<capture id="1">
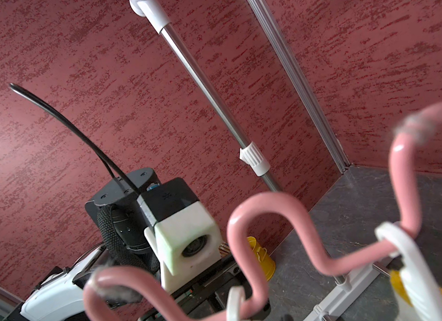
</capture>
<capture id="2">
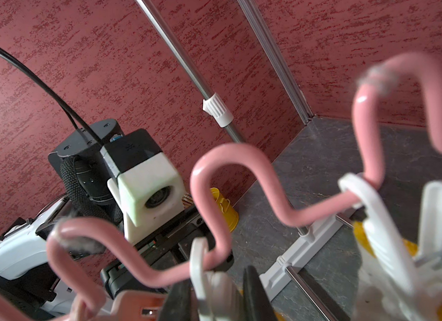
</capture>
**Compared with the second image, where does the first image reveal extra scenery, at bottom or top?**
top

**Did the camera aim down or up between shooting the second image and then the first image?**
up

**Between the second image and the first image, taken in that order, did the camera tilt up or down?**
up

